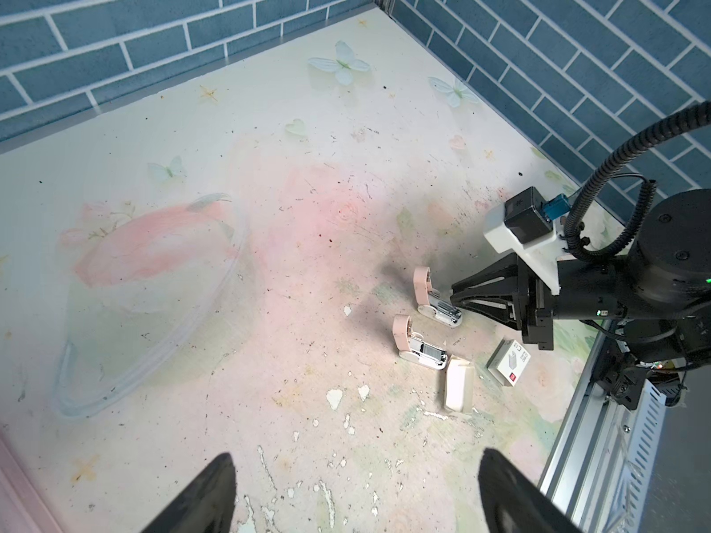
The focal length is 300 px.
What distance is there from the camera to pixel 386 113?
0.559 meters

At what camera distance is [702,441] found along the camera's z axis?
0.430 meters

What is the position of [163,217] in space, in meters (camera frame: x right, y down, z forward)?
(-0.235, -0.054, 0.371)

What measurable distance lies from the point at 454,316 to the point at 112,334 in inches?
15.52

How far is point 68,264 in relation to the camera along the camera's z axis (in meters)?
0.323

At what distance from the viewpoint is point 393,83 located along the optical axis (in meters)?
0.599

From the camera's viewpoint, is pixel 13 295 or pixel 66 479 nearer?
pixel 66 479

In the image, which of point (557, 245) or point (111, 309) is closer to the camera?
point (557, 245)

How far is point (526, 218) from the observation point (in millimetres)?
240

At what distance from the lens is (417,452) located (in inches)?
12.82

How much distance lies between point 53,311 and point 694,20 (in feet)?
2.942

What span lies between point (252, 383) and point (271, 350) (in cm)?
3.7

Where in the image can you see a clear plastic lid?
[148, 300]

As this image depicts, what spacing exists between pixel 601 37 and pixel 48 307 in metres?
0.864

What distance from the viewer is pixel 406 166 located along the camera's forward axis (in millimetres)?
514

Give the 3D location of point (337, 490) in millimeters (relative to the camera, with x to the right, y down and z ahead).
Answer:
(-19, 215, 291)

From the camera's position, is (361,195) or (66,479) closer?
(66,479)

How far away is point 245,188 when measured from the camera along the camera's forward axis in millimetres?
418
